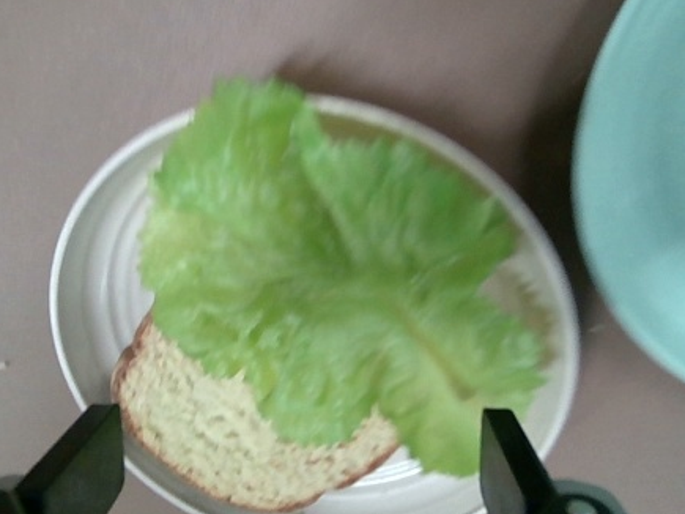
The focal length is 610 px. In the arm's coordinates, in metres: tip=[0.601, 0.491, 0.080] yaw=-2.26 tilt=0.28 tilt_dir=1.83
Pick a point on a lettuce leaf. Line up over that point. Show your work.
Lettuce leaf: at (331, 276)
Spot straight below the gripper: (333, 346)
Offset right in the image ≈ -0.001 m
Offset up in the image ≈ 0.022 m
Image right, in the arm's axes = (cos(yaw), sin(yaw)) = (cos(-2.26), sin(-2.26)) = (-0.636, -0.772)
Image up, in the arm's axes = (-sin(yaw), cos(yaw)) = (0.772, -0.636)
Move = offset right × image right + offset up × image up = -0.001 × (-0.636, -0.772) + 0.022 × (0.772, -0.636) = (0.018, -0.013) m
Goal = tip + move = (0.601, 0.491) + (0.018, -0.013) = (0.619, 0.478) m
Distance to move = √(0.018² + (-0.013)²) = 0.022 m
Lined up already (within 0.02 m)? 0.022 ≥ 0.02, so no
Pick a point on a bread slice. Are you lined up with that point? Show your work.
Bread slice: at (219, 428)
Spot straight below the gripper: (333, 346)
Offset right in the image ≈ -0.049 m
Offset up in the image ≈ -0.054 m
Image right, in the arm's axes = (cos(yaw), sin(yaw)) = (cos(-2.26), sin(-2.26)) = (-0.636, -0.772)
Image up, in the arm's axes = (-sin(yaw), cos(yaw)) = (0.772, -0.636)
Move = offset right × image right + offset up × image up = -0.049 × (-0.636, -0.772) + (-0.054) × (0.772, -0.636) = (-0.011, 0.072) m
Goal = tip + move = (0.601, 0.491) + (-0.011, 0.072) = (0.590, 0.563) m
Distance to move = √((-0.011)² + 0.072²) = 0.073 m
Lined up (within 0.02 m)? 0.073 ≥ 0.02, so no
